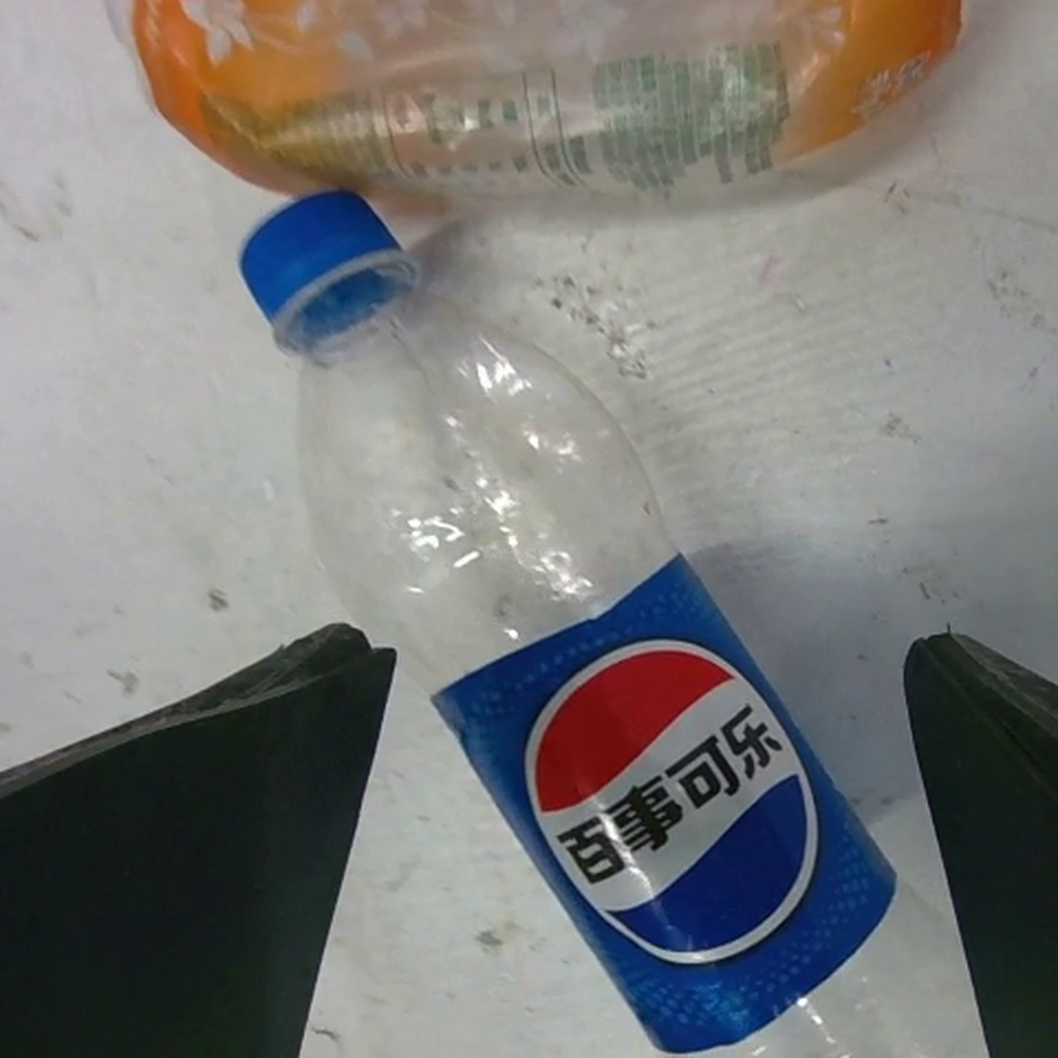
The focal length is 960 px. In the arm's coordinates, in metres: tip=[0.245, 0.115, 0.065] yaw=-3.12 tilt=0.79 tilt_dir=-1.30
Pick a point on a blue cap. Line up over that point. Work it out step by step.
Blue cap: at (327, 230)
Going straight down, the gripper lands at: (668, 621)
Gap right in the image ≈ -0.067 m
Gap up in the image ≈ 0.070 m
Image right, in the arm's axes = (cos(yaw), sin(yaw)) = (cos(-3.12), sin(-3.12)) = (-1.000, -0.022)
Image up, in the arm's axes = (-sin(yaw), cos(yaw)) = (0.022, -1.000)
Move = gap right × image right + gap up × image up = -0.067 × (-1.000, -0.022) + 0.070 × (0.022, -1.000) = (0.069, -0.069) m
Goal = tip + move = (0.245, 0.115) + (0.069, -0.069) = (0.314, 0.046) m
Length of the move = √(0.069² + (-0.069)²) = 0.098 m
Lined up already (within 0.02 m)? 0.098 ≥ 0.02, so no
